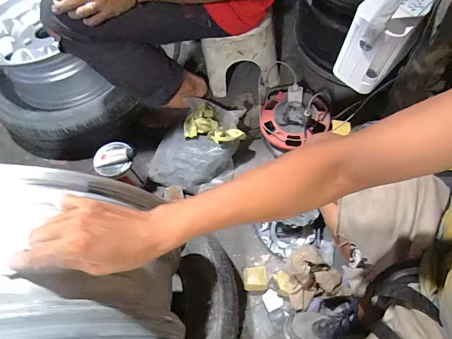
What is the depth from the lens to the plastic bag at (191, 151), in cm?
91.9
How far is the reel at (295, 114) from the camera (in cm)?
88.7
